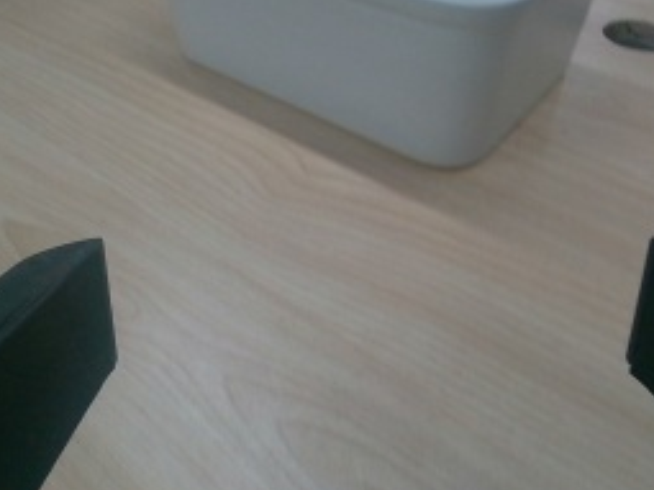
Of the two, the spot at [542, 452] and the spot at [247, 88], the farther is the spot at [247, 88].
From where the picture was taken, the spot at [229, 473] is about 196 millimeters away.
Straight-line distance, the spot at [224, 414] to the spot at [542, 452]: 115 millimeters.
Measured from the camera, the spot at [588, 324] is 233 millimeters away.
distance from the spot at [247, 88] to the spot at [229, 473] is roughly 247 millimeters
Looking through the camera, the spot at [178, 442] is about 204 millimeters away.
